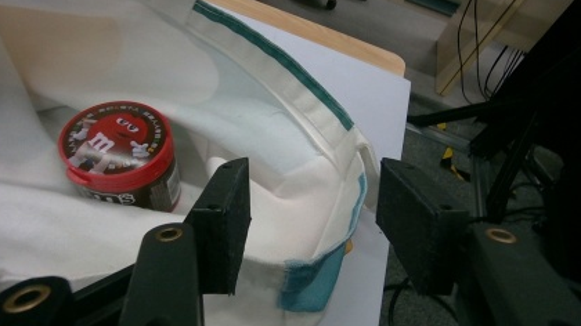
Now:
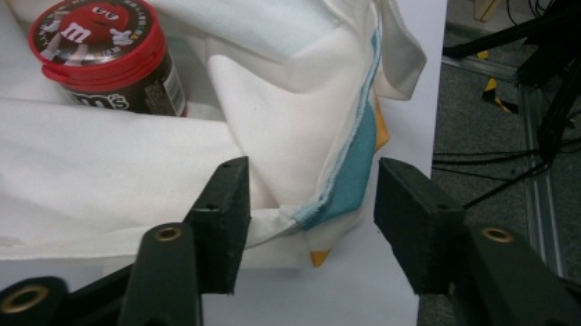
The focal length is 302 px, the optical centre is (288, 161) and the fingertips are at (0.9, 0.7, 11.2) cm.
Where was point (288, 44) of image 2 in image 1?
[282, 165]
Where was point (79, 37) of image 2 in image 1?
[104, 148]
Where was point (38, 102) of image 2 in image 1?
[51, 191]
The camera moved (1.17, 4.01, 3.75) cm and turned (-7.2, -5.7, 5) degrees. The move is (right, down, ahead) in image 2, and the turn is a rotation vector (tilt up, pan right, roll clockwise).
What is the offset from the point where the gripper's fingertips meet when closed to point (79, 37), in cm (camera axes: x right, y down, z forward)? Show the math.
Same point in image 1: (104, 148)
Lens distortion: small
Without the rotation = (104, 148) rotated by (7.2, 5.7, -5) degrees = (139, 126)
Parallax in y = 126 - 37 = 89 px
Pixels from centre = 126 - 161 = -35 px
Depth = (focal length * move down - pixels from centre * move ahead) / parallax = (302 * 4.01 - (-35) * 3.75) / 89 = (1211.02 - (-131.25)) / 89 = 1342.27 / 89 = 15.1 cm
Right of the camera ≈ -10.6 cm
Down from the camera ≈ -6.3 cm
From the fingertips = (right, down, depth) - fingertips = (-10.6, -6.3, 15.1) - (0.9, 0.7, 11.2) = (-11.5, -7.0, 3.9) cm
Would the fingertips close on that exact spot? no
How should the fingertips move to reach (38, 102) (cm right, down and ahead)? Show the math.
Same point in image 1: (51, 191)
Lens distortion: small
Without the rotation = (51, 191) rotated by (7.2, 5.7, -5) degrees = (99, 170)
Parallax in y = 170 - 102 = 68 px
Pixels from centre = 170 - 161 = 9 px
Depth = (focal length * move down - pixels from centre * move ahead) / parallax = (302 * 4.01 - 9 * 3.75) / 68 = (1211.02 - 33.75) / 68 = 1177.27 / 68 = 17.3 cm
Right of the camera ≈ -14.5 cm
Down from the camera ≈ -3.4 cm
From the fingertips = (right, down, depth) - fingertips = (-14.5, -3.4, 17.3) - (0.9, 0.7, 11.2) = (-15.4, -4.1, 6.1) cm
Would the fingertips close on that exact spot? no
